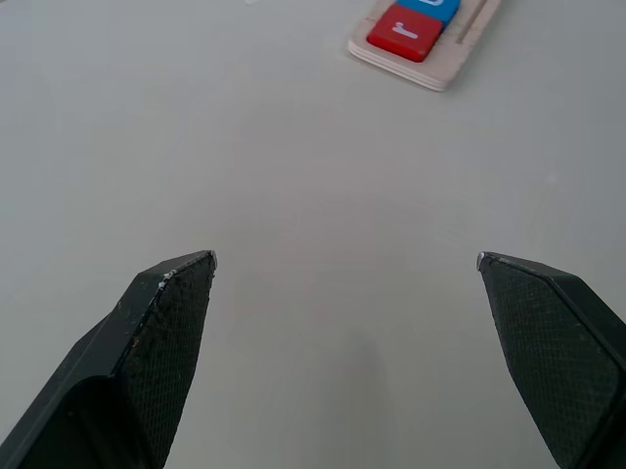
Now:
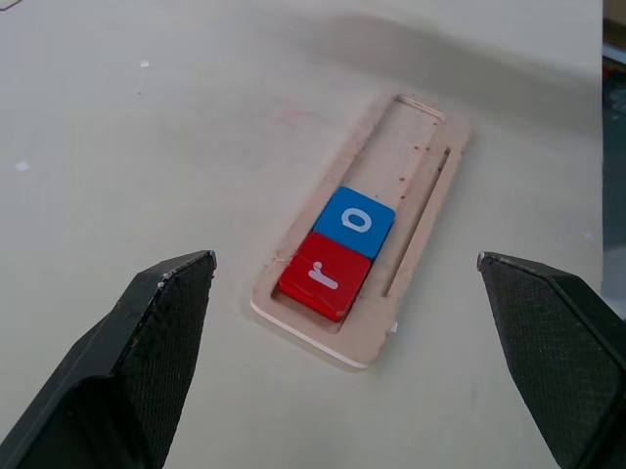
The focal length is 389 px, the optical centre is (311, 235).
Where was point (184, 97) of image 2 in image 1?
out of view
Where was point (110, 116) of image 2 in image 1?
out of view
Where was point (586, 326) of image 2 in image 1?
on the gripper
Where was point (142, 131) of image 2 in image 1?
out of view
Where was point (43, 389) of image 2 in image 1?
on the gripper
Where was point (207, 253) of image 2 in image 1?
on the gripper
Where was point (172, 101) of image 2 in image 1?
out of view
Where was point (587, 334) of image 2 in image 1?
on the gripper
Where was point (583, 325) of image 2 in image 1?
on the gripper
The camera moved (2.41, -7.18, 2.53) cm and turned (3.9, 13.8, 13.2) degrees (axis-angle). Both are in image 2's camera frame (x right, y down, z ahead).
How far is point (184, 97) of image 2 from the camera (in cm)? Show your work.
In image 1: out of view, so can't triangulate
Depth by eye ≈ 21.0 cm
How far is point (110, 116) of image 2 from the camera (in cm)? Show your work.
In image 1: out of view, so can't triangulate
Depth by eye ≈ 19.4 cm
